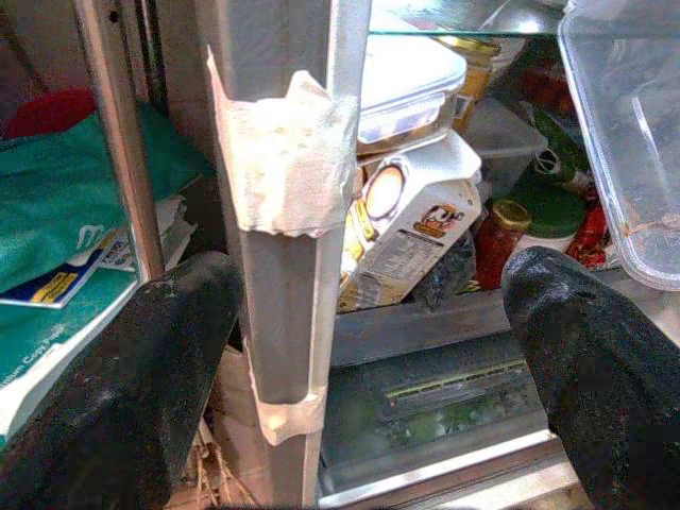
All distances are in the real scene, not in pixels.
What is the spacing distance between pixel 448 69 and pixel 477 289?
21.8cm

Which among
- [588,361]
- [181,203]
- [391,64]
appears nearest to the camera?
[588,361]

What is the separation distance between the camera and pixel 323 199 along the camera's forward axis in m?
0.120

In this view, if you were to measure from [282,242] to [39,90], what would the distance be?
1.935ft

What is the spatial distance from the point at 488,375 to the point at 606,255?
0.177 m

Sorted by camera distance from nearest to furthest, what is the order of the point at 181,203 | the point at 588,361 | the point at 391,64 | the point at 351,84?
the point at 588,361 < the point at 351,84 < the point at 391,64 < the point at 181,203

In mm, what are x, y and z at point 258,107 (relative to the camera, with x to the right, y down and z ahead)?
(-20, -34, 100)

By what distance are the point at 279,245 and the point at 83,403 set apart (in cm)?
7.7

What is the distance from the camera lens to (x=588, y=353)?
70mm

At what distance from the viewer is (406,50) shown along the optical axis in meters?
0.283

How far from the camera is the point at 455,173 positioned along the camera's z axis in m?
0.319

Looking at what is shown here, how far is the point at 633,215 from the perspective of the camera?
0.183 m

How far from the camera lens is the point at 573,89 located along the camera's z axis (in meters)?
0.216

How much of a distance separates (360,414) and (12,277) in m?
0.340

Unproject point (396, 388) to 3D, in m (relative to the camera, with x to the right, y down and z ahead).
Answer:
(0.055, 0.145, 0.460)

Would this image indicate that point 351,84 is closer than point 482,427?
Yes

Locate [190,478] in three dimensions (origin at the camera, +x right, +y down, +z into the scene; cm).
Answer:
(-24.0, 35.1, 66.3)

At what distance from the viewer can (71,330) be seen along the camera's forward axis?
0.357 m

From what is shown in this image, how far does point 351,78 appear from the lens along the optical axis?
0.103 m

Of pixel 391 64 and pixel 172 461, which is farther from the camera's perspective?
pixel 391 64

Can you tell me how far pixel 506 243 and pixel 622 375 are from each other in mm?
356

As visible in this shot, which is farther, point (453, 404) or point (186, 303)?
point (453, 404)

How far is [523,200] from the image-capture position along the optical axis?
40.9cm
